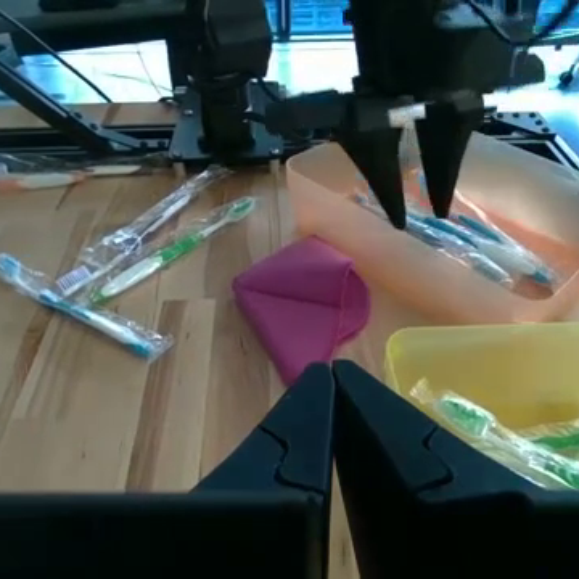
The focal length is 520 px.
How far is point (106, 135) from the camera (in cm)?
57.9
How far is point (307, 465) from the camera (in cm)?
6.2
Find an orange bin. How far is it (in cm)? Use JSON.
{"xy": [570, 214], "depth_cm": 47.3}
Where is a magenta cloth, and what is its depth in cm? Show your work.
Pixel: (301, 290)
Endpoints: (258, 333), (355, 273)
Apparent size = √((355 - 258)² + (333 - 273)²) = 114 px
Real size ≈ 9.3 cm
Depth = focal length · real size / apparent size = 520 · 9.3 / 114 = 42.4 cm
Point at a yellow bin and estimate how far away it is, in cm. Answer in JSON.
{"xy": [526, 370], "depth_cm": 32.9}
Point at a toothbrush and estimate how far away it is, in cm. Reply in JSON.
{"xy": [166, 256], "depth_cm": 47.1}
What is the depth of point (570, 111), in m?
2.932
